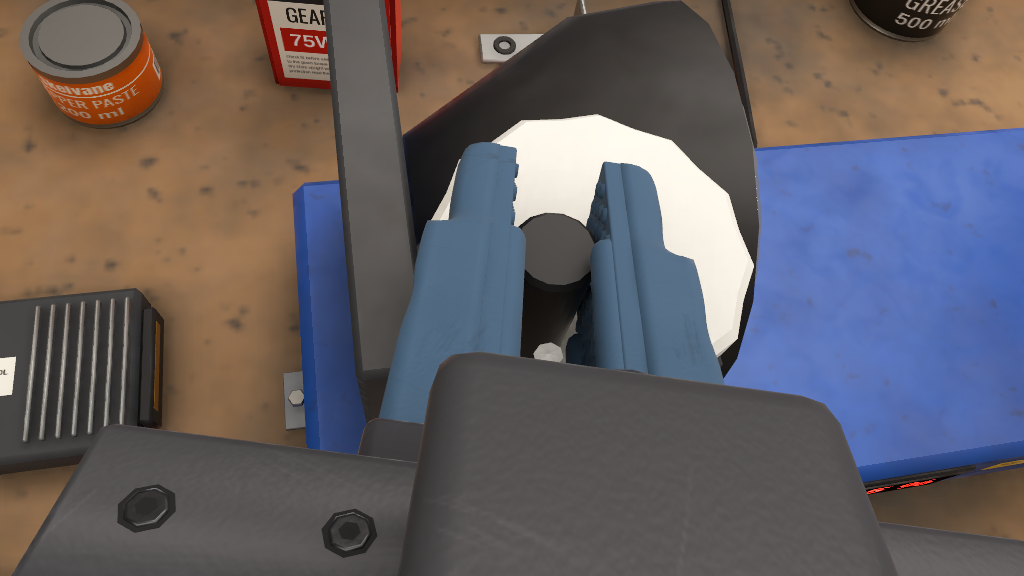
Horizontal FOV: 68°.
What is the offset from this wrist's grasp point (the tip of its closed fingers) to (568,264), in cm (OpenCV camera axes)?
(0.2, 1.2, -2.6)

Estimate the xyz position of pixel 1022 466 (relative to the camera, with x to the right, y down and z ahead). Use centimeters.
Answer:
(36.2, 12.7, 53.7)

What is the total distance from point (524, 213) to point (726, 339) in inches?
2.19

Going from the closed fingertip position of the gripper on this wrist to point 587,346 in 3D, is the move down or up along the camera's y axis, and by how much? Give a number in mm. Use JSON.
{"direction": "down", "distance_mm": 26}

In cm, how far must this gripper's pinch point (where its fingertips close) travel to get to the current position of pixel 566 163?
3.6

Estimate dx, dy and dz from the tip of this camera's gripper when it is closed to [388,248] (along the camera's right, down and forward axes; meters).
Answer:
(-0.042, 0.005, 0.055)

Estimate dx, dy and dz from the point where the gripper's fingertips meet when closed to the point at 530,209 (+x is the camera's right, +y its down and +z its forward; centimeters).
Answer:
(-0.3, -0.3, 2.5)

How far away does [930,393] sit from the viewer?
18.49 inches

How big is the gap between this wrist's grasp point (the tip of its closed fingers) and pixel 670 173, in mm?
49

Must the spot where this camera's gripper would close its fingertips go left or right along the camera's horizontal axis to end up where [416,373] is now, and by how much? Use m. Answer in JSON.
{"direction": "left", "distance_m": 0.020}

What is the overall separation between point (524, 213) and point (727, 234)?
0.050 meters

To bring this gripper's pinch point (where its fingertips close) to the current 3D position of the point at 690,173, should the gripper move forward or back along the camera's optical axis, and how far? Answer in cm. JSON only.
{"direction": "forward", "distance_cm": 3.5}

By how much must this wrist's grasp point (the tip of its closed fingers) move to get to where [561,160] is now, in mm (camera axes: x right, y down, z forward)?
(5, -16, 32)

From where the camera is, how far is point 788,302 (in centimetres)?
48.6

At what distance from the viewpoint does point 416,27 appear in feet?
2.192

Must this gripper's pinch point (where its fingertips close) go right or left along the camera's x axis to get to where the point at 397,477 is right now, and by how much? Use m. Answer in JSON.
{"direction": "left", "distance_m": 0.018}

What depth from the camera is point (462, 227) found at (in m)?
0.122

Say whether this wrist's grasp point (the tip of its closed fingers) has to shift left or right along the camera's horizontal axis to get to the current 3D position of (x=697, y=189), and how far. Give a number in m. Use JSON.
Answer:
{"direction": "right", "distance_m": 0.039}

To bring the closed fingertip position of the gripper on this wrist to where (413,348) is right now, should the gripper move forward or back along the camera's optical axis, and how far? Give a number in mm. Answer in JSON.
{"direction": "back", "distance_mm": 57}

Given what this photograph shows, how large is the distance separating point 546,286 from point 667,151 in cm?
8.1
